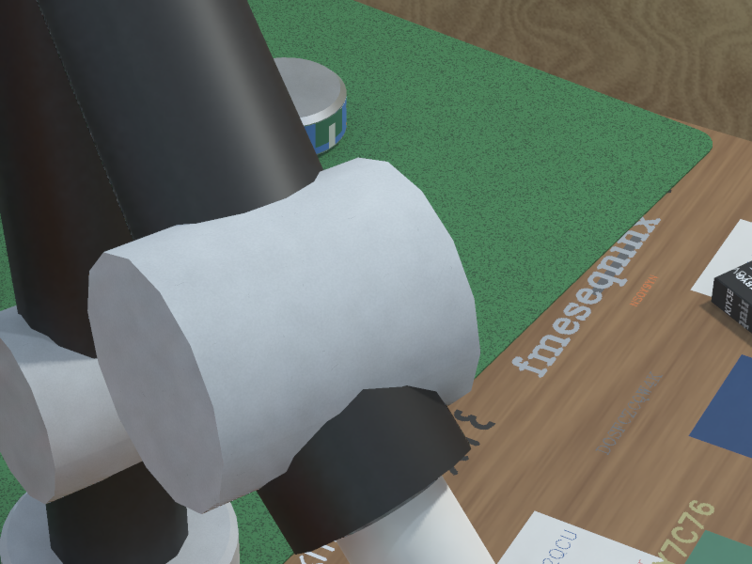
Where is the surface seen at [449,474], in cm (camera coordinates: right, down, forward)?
(4.2, 11.0, 128.0)

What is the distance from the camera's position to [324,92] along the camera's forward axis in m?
1.524

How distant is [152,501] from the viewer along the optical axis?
113.8cm

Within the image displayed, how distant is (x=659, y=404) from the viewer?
1.328 metres

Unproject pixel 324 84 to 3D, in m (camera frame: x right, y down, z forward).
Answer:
(-0.035, -0.136, 1.533)

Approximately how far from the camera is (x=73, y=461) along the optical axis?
1.073 meters

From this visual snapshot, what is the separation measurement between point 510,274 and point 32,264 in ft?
1.465

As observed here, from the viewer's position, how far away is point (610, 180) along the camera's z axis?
1.506 metres

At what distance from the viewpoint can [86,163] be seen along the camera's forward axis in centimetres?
101.9

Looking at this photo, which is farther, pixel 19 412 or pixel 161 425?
pixel 19 412

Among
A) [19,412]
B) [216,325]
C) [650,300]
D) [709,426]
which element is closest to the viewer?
[216,325]

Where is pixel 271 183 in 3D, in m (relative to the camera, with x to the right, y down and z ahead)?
(-0.037, -0.034, 0.782)

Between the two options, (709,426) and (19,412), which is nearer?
(19,412)

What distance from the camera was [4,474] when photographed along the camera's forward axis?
1.275 m

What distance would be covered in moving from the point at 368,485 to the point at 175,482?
7.3cm

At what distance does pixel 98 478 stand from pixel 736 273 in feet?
1.565

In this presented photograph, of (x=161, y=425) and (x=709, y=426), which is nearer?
(x=161, y=425)

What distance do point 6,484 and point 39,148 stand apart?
316 mm

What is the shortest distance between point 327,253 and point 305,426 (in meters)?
0.059

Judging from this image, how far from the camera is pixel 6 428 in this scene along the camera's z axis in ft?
3.663

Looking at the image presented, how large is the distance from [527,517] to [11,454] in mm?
301

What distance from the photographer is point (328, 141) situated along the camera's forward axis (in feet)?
4.988

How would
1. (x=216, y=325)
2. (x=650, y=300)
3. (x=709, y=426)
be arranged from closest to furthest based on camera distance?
(x=216, y=325) < (x=709, y=426) < (x=650, y=300)
